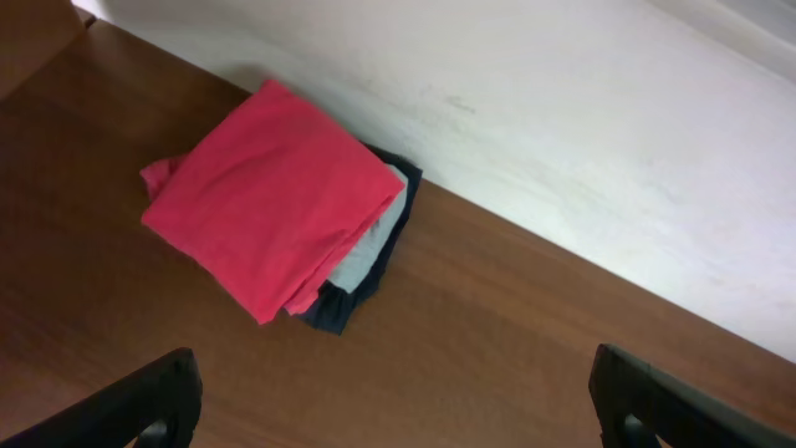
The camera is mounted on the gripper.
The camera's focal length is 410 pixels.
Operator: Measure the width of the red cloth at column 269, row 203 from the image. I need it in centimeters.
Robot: About 19.9 cm
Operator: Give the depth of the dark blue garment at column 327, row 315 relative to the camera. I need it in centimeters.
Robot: About 48.9 cm
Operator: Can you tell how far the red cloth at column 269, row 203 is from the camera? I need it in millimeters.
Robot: About 445 mm
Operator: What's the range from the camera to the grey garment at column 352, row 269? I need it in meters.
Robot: About 0.470 m
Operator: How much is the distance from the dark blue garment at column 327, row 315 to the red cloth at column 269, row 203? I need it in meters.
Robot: About 0.151 m
